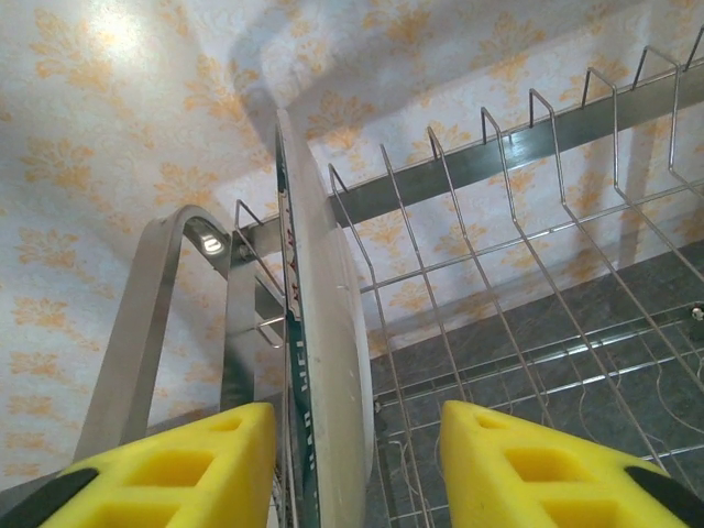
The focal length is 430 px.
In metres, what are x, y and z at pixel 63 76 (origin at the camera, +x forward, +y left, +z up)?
(0.289, 0.199, 0.125)

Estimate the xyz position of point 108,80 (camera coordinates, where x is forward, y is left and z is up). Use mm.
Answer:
(295, 172, 125)

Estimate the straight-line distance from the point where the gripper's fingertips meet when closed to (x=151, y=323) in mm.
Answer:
113

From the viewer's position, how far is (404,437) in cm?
47.1

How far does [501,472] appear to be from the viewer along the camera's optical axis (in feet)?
0.206

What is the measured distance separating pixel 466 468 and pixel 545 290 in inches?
21.01

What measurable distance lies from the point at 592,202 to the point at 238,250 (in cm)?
39.0

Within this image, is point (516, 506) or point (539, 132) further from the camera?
point (539, 132)

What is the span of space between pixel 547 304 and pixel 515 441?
0.531 metres

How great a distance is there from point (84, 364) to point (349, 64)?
1.486 ft

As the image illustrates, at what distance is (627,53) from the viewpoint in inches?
13.84

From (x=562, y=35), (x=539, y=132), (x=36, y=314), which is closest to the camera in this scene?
(x=539, y=132)

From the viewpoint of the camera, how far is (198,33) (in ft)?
0.935

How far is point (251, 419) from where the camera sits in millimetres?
80

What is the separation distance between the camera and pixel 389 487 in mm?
444

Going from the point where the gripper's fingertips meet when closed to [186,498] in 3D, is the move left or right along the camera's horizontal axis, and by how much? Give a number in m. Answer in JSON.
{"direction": "left", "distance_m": 0.023}

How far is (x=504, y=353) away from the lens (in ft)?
1.685

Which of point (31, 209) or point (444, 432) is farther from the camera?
point (31, 209)

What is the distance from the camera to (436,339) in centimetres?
57.8

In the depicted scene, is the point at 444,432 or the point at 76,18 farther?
the point at 76,18

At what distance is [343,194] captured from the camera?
0.871ft

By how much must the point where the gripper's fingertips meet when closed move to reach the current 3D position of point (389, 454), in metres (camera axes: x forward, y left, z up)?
(0.372, -0.036, -0.176)

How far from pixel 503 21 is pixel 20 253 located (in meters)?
0.448

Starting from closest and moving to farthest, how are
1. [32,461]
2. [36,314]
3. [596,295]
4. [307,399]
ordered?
[307,399]
[36,314]
[596,295]
[32,461]

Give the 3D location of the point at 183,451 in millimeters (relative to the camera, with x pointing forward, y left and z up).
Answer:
(71, 29, -32)

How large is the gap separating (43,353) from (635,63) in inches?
25.81

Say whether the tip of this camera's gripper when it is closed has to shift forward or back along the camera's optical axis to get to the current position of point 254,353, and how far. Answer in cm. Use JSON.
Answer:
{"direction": "forward", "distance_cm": 15.0}
